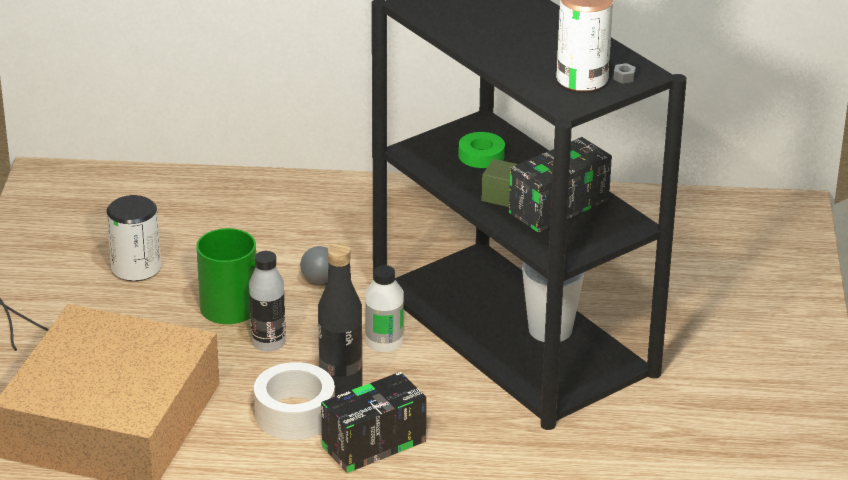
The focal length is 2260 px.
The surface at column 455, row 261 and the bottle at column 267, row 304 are 0.3 m apart.
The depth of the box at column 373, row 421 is 3.0 m.
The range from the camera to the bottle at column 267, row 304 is 3.2 m.
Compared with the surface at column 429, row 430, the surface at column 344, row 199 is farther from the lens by 0.5 m.
